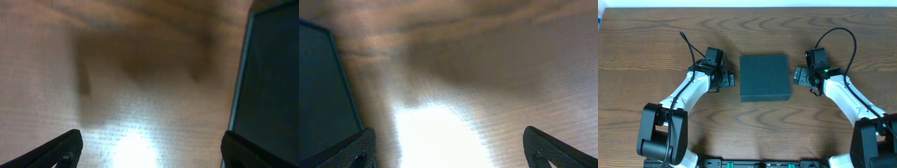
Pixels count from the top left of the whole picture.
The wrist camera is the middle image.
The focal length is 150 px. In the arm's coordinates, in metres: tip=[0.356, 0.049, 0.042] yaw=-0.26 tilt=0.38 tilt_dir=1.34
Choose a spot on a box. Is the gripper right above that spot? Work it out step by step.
Box: pixel (320, 88)
Spot straight below the gripper: (447, 115)
Gap right in the picture ≈ -0.100 m
Gap up in the picture ≈ 0.029 m
Picture right, in the arm's axes = (cos(yaw), sin(yaw)) = (cos(-0.26), sin(-0.26)) = (0.966, -0.257)
Picture up, in the arm's axes = (-sin(yaw), cos(yaw)) = (0.257, 0.966)
Move = gap right × picture right + gap up × picture up = -0.100 × (0.966, -0.257) + 0.029 × (0.257, 0.966) = (-0.089, 0.054) m
Goal = tip + move = (0.356, 0.049) + (-0.089, 0.054) = (0.267, 0.103) m
Length of the move = √((-0.089)² + 0.054²) = 0.104 m
Lined up (within 0.02 m)? 0.104 ≥ 0.02, so no
